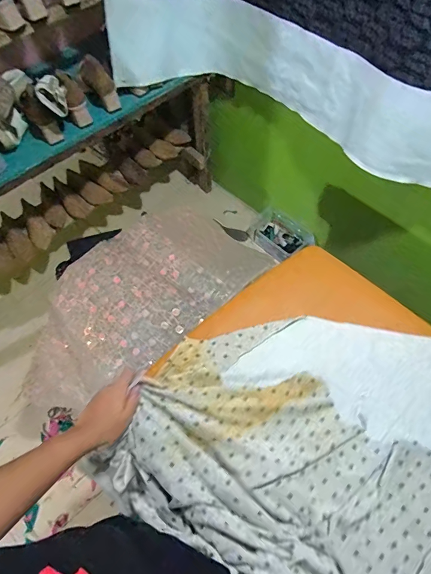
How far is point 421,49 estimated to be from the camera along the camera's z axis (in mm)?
710

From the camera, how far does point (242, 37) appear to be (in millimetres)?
1142

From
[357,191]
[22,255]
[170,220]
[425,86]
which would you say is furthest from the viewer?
[22,255]

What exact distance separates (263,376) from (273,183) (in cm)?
111.6

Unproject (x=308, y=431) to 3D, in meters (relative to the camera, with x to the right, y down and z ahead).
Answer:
(0.141, 0.219, 0.567)

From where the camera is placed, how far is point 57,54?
51.69 inches

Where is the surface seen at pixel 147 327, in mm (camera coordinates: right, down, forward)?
(-146, 88, 803)

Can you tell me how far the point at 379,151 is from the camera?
0.918 m

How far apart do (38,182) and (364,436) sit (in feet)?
4.602

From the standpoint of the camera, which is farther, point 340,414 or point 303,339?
point 303,339

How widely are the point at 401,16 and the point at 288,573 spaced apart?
3.073 feet

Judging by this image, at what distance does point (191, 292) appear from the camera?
32.85 inches

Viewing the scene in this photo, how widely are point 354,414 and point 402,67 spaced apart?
2.218ft

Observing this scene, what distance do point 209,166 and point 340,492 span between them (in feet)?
4.446

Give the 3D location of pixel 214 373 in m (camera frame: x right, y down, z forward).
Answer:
(-0.001, 0.140, 0.608)

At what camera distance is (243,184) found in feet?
5.275

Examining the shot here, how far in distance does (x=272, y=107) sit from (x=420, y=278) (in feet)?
2.579

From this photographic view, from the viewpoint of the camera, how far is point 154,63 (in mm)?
1137

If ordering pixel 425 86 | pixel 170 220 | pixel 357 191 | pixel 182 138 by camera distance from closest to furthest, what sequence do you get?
pixel 425 86
pixel 170 220
pixel 357 191
pixel 182 138

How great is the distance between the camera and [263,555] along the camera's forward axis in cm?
46.2

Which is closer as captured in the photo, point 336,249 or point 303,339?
point 303,339

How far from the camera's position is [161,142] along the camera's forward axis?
1518 millimetres
